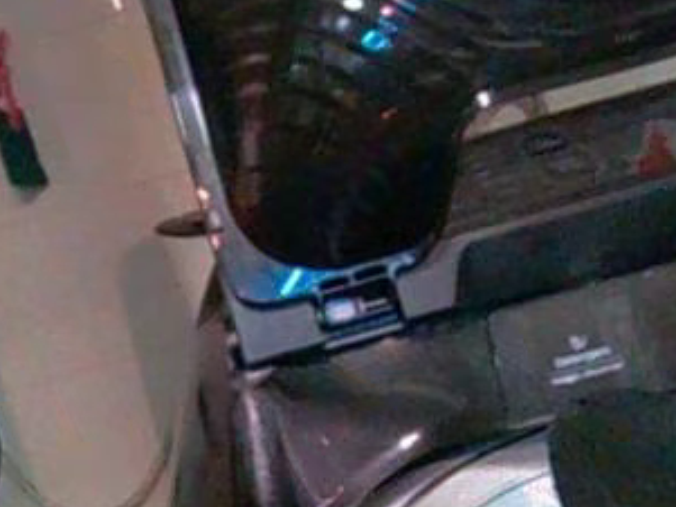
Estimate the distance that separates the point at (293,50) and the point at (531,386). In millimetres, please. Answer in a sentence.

The point at (293,50) and the point at (531,386) sit about 248 millimetres from each other.

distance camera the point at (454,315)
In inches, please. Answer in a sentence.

From the viewpoint of this photo, the point at (454,315) is 22.3 inches away.

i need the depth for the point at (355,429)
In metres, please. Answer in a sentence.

Relative to the camera, the point at (355,429) sits at a depth of 0.537 metres.

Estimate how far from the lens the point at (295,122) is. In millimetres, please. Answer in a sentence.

The camera is separated from the point at (295,122) by 531 millimetres.

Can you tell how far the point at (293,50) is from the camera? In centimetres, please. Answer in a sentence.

The z-distance from the camera to the point at (293,50) is 52.9 centimetres.

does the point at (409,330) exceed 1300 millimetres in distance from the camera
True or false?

False.

